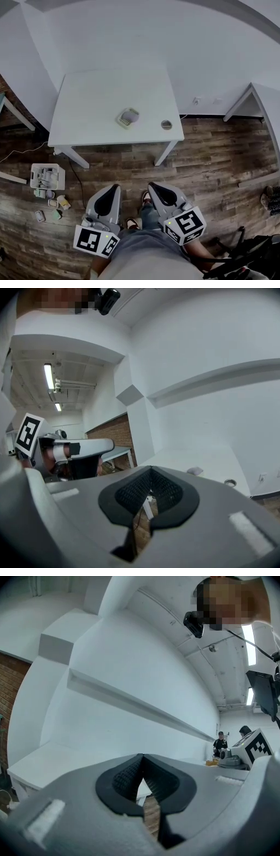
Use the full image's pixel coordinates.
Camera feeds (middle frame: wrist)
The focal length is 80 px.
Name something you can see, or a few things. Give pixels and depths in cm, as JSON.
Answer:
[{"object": "soap", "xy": [196, 470], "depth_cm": 38.5}]

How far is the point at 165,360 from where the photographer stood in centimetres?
71.8

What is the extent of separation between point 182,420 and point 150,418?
36.9cm

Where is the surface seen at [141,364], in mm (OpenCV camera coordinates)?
(-10, -866, 973)

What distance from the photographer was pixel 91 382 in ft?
8.39

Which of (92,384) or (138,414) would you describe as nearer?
(138,414)

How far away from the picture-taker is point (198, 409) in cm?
70.8

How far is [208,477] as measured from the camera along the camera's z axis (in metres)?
0.34

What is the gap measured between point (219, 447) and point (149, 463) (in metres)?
0.72

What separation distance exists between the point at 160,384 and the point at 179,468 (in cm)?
82.7

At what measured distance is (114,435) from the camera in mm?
2167

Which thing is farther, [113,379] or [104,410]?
[104,410]

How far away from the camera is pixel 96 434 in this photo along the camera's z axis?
3.39 metres

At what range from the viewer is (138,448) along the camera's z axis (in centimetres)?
116.6

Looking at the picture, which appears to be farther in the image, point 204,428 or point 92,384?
point 92,384

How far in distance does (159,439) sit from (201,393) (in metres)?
0.73

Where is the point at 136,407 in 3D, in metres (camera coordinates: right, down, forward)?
(-0.043, -0.273, 1.087)

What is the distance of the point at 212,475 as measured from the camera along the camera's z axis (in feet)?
1.11
